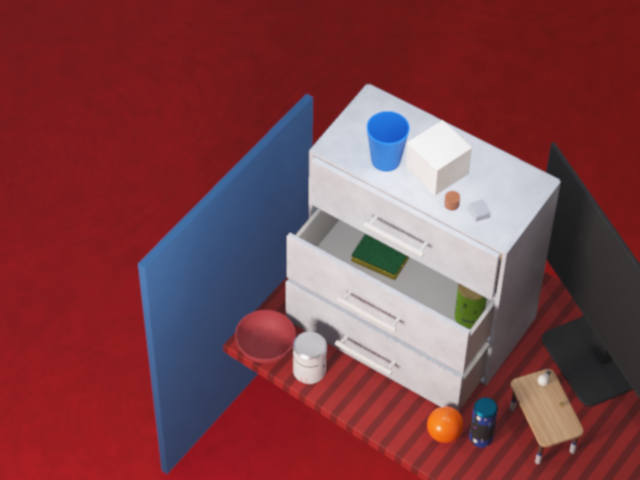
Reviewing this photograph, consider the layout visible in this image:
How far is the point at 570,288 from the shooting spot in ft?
14.123

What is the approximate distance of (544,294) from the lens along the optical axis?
4.443 metres

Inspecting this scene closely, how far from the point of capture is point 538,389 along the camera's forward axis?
4.172m

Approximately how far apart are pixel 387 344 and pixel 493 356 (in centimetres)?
24.0

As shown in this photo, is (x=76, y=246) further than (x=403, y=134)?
Yes

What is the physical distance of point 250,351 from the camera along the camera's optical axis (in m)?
4.333

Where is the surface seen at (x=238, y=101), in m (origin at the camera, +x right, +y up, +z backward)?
(-0.252, 0.429, -5.859)

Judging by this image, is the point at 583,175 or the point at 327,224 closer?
the point at 327,224

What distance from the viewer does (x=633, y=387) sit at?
13.672ft

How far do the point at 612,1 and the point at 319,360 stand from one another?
237.2cm

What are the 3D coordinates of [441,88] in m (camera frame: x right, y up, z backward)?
(0.379, 0.472, -5.900)

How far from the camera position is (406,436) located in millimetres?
4210

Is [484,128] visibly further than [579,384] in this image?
Yes

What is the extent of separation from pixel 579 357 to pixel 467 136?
62.1cm

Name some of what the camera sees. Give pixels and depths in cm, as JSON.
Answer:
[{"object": "cup", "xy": [387, 139], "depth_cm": 401.9}, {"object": "can", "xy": [309, 357], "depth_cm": 420.2}]

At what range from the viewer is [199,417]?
506.2cm

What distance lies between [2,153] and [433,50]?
1.389 m

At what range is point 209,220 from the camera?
4.477 metres
